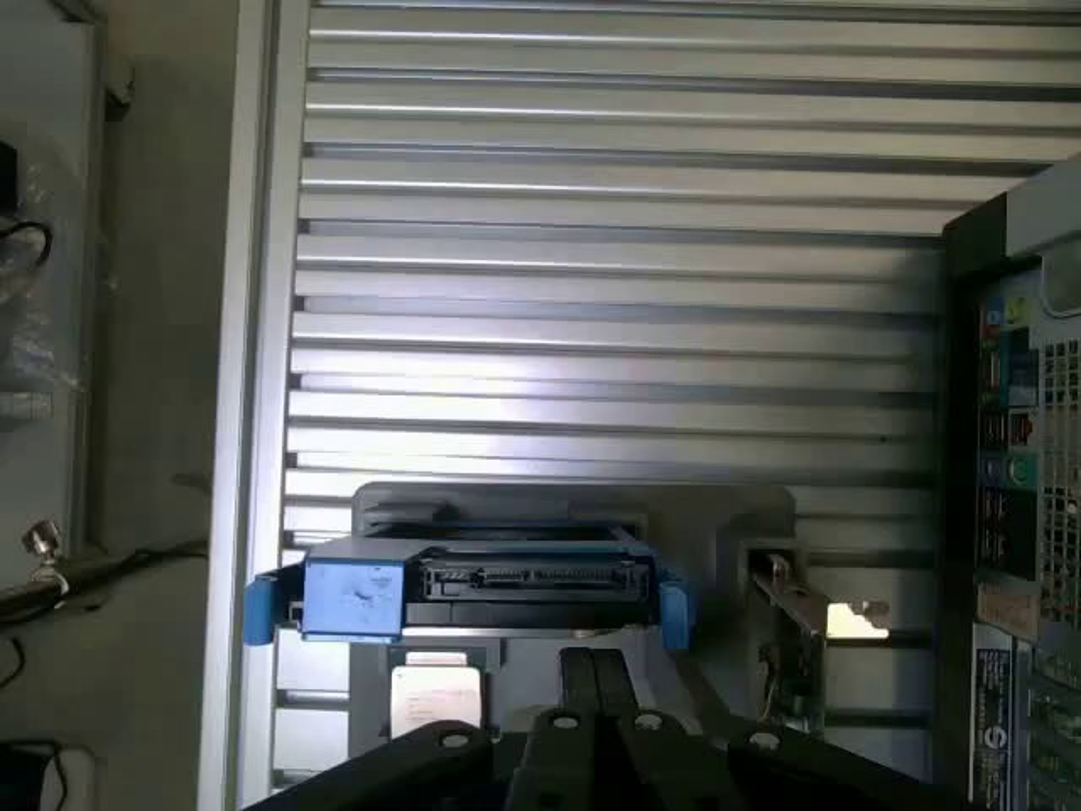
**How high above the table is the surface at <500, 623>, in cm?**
15.5 centimeters

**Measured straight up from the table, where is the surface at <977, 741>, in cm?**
1.9 centimeters

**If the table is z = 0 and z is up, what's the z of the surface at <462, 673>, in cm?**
2.3 centimeters

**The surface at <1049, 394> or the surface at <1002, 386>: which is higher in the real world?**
the surface at <1049, 394>

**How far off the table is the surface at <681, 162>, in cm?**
0.0 centimeters

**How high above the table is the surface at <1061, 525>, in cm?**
6.8 centimeters

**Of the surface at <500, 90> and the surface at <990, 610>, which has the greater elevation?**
the surface at <990, 610>

